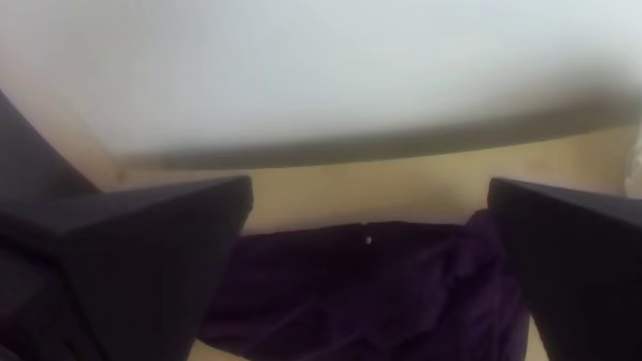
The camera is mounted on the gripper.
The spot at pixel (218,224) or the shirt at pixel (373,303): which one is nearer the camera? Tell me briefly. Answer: Should be the spot at pixel (218,224).
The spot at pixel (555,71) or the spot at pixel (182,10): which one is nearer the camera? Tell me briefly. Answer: Should be the spot at pixel (555,71).
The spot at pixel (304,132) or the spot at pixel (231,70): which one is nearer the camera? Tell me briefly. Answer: Should be the spot at pixel (231,70).
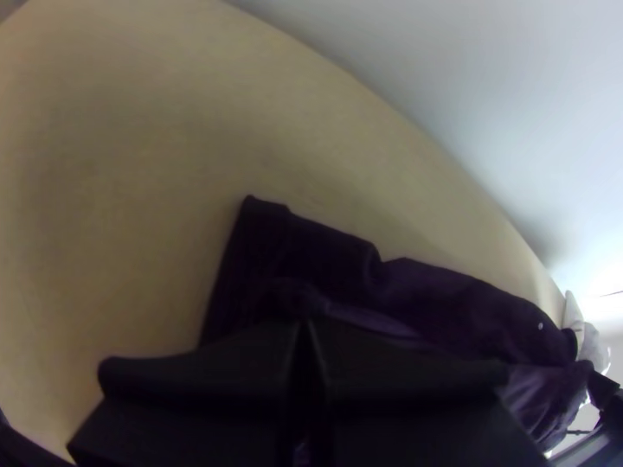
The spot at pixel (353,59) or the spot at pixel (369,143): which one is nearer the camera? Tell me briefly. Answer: Should be the spot at pixel (369,143).
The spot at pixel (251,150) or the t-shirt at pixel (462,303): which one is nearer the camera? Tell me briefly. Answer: Should be the spot at pixel (251,150).
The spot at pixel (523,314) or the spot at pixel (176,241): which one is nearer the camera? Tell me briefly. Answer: Should be the spot at pixel (176,241).
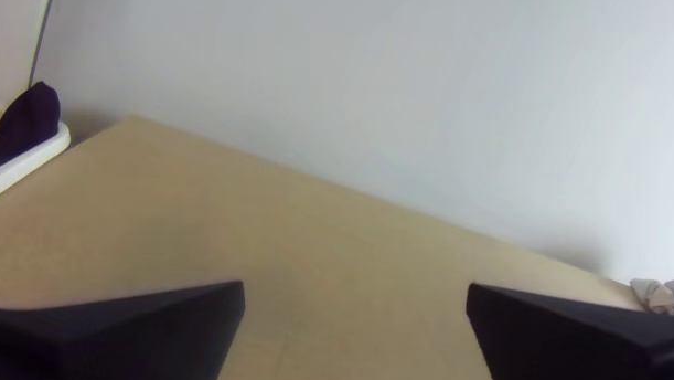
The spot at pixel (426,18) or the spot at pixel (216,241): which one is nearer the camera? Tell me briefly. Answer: Should be the spot at pixel (216,241).
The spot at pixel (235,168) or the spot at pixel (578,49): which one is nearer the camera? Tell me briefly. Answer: Should be the spot at pixel (235,168).
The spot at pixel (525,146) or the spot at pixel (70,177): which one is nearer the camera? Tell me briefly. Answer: Should be the spot at pixel (70,177).
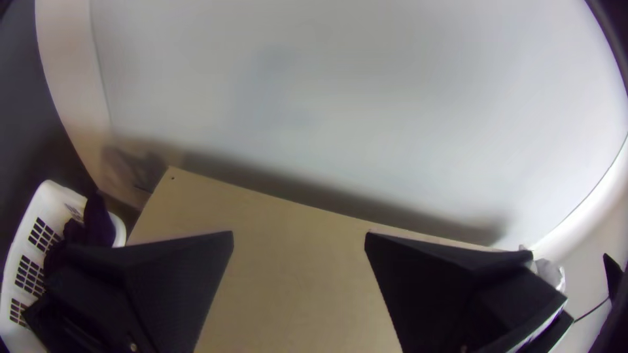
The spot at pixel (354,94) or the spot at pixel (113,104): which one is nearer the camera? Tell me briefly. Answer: Should be the spot at pixel (354,94).
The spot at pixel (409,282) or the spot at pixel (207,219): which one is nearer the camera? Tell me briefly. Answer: Should be the spot at pixel (409,282).
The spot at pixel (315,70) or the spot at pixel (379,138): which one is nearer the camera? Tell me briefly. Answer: Should be the spot at pixel (315,70).
